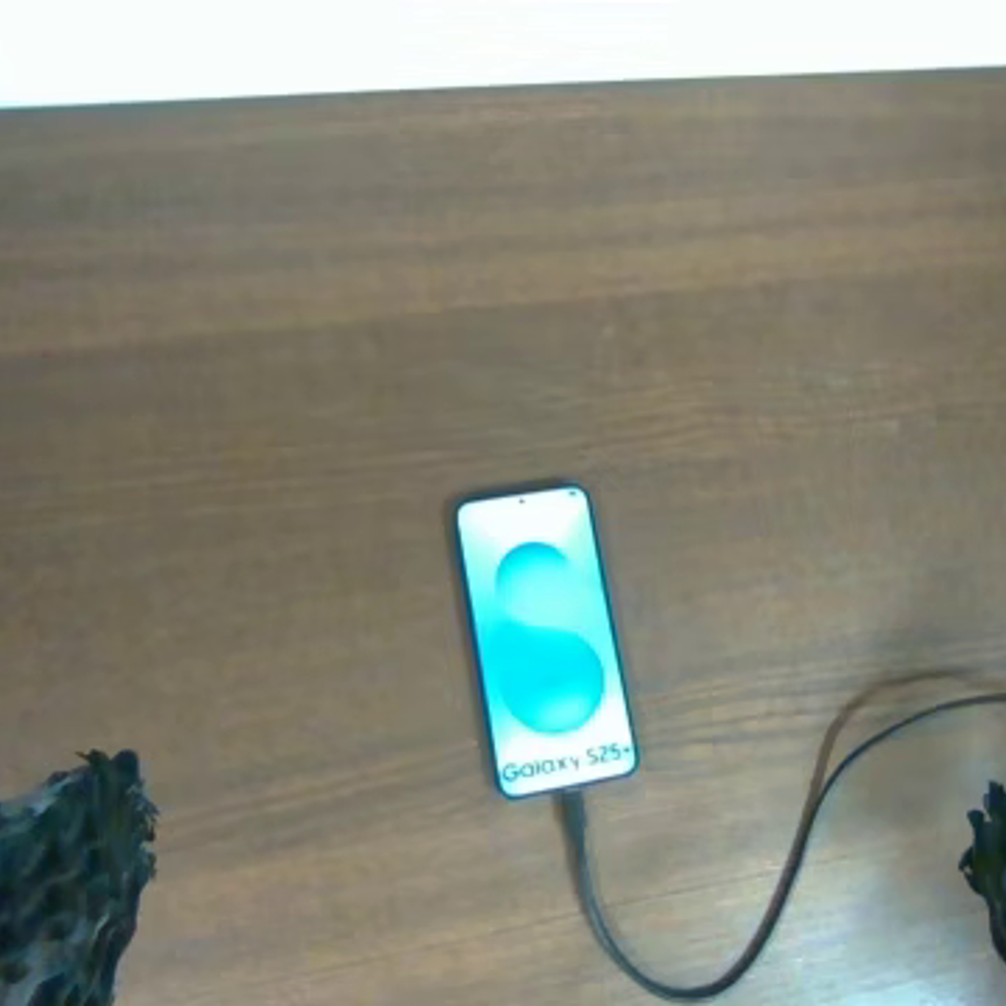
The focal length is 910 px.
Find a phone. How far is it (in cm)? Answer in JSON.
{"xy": [526, 532], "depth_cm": 49.7}
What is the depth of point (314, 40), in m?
0.507
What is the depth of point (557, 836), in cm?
47.3
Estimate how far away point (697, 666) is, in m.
0.505
